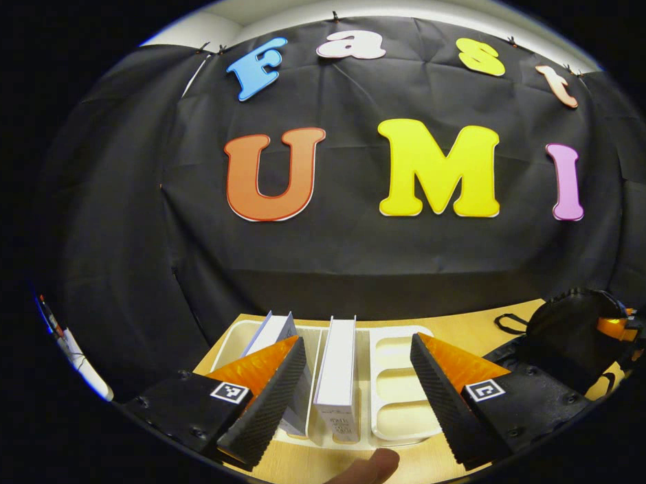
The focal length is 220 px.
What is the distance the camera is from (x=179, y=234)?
0.606 meters

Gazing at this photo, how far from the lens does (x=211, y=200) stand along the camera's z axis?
0.568 m

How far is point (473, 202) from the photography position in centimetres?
45.2

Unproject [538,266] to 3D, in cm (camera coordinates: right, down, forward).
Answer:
(67.5, 9.1, 43.2)

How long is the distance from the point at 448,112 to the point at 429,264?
18.93 inches

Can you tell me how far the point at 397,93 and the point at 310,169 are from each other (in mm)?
339

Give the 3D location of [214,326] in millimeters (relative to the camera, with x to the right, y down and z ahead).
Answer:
(-424, 348, 688)

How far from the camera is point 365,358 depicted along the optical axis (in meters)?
0.309

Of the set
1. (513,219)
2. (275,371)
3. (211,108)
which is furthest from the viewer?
(211,108)

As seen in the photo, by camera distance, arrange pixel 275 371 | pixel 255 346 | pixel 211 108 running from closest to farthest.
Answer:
pixel 275 371
pixel 255 346
pixel 211 108

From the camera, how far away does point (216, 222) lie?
57.9 cm

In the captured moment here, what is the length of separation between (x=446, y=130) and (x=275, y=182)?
47.1 cm

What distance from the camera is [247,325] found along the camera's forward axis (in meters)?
0.338

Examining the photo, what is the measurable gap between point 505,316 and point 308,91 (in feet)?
3.149

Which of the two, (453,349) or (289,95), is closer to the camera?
(453,349)

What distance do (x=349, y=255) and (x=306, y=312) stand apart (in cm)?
23.5

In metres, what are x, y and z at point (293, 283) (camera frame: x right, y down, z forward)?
(-0.084, 0.126, 0.582)

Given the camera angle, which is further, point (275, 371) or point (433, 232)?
point (433, 232)

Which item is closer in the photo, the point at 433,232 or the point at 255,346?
the point at 255,346

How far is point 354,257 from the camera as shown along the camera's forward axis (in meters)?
0.539

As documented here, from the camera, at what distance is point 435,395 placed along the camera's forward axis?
7.2cm

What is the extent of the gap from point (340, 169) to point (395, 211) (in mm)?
178

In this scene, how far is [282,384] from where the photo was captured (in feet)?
0.298
